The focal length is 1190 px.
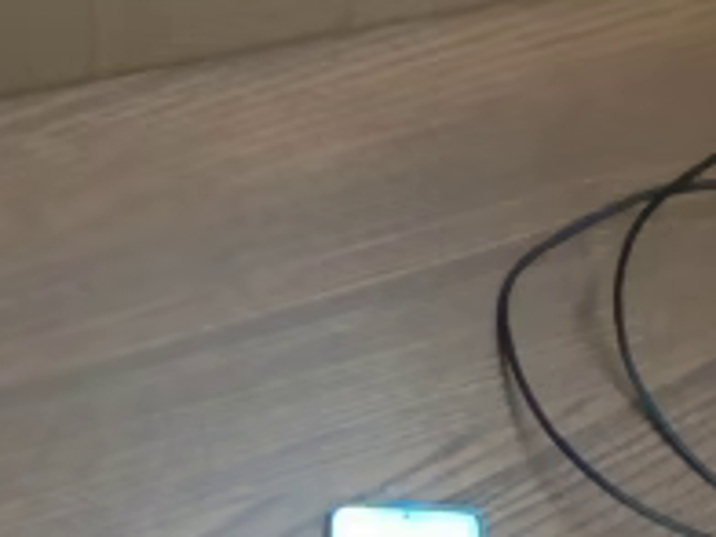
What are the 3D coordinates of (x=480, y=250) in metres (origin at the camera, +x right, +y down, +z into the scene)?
(0.069, -0.009, 0.658)

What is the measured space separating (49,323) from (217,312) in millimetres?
83

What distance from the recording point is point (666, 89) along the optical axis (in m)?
0.73

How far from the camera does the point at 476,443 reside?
1.971 ft

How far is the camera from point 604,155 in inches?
27.63

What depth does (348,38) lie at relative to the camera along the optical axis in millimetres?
718

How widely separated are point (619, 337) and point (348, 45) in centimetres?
23.5

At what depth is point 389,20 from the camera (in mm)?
727

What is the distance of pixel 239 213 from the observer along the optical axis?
0.65 metres

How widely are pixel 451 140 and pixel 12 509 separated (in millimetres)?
315

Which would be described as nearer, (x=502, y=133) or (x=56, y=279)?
(x=56, y=279)

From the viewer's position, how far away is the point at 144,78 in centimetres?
68.3

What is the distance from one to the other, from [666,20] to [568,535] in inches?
13.93

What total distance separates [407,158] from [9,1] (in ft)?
0.73

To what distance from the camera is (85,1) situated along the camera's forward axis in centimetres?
62.8

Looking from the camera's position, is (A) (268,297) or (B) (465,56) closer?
(A) (268,297)

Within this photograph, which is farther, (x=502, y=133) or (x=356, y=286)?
(x=502, y=133)

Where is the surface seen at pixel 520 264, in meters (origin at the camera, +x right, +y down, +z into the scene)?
(0.091, -0.001, 0.656)

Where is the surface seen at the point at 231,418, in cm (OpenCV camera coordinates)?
(-6.1, 7.5, 59.1)

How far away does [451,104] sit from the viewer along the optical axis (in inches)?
27.74

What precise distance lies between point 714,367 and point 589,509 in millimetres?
115
